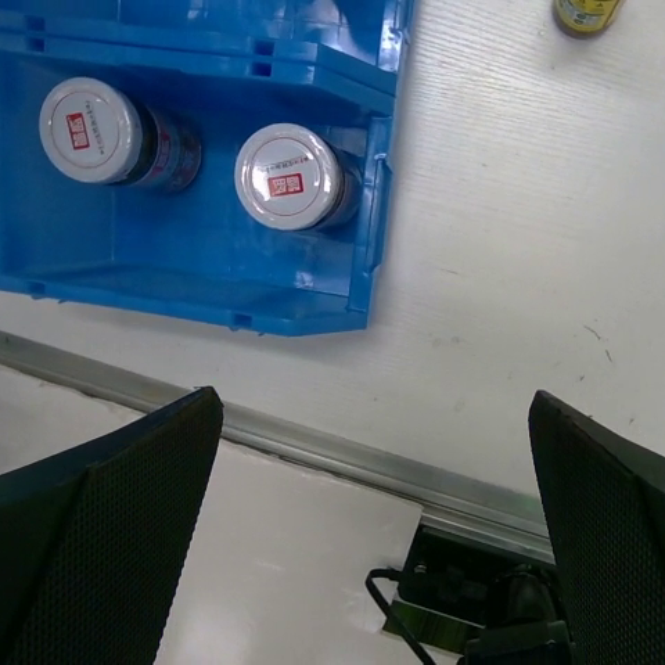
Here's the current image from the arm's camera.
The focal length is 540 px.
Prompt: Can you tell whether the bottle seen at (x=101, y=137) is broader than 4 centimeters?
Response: Yes

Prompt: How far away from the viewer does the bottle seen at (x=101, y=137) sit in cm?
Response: 32.6

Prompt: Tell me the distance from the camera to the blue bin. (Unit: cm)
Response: 29.6

